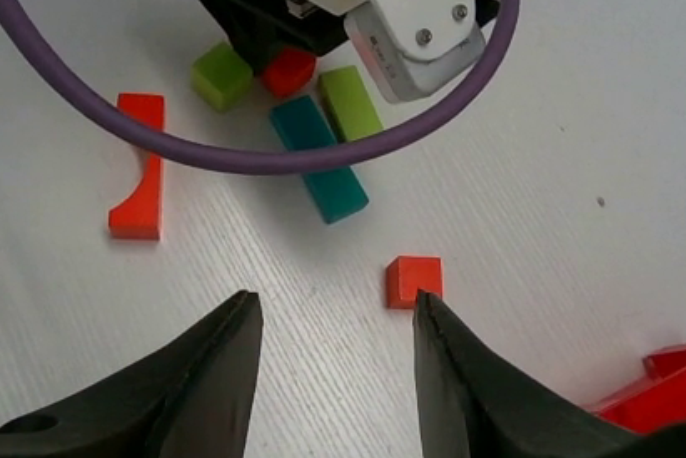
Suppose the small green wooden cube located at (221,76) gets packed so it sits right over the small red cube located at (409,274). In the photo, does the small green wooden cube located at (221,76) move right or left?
right
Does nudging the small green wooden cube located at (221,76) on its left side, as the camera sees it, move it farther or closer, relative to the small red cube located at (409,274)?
closer
